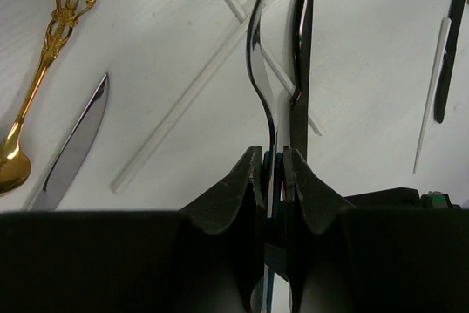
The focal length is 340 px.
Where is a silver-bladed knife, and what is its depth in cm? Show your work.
Position in the image: (75, 144)
Endpoints: (65, 139), (88, 152)
Apparent size = sqrt((88 - 65)^2 + (152 - 139)^2) = 26 px
True size ≈ 1.7 cm
Distance from the camera = focal length * true size / apparent size = 340 * 1.7 / 26 = 22.2 cm
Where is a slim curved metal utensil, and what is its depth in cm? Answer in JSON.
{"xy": [255, 59], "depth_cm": 27.4}
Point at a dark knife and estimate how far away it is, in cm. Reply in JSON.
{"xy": [453, 39], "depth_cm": 38.9}
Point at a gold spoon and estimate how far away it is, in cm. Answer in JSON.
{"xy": [35, 82], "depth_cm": 20.1}
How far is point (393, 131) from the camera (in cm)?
41.7
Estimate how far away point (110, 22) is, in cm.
20.9
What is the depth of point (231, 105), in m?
0.28
